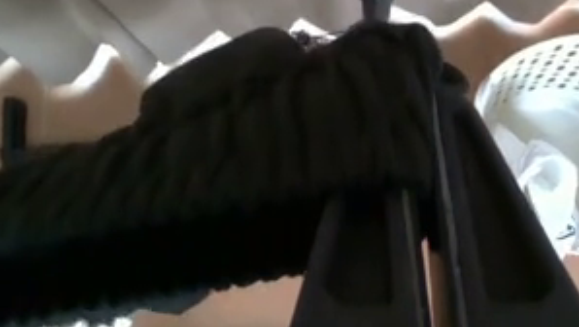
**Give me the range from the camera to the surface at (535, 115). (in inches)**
49.2

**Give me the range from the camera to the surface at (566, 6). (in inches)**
50.4

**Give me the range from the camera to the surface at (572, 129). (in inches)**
48.6

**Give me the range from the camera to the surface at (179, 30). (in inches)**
49.0

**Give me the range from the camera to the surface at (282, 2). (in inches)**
48.5

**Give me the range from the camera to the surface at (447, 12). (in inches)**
50.0

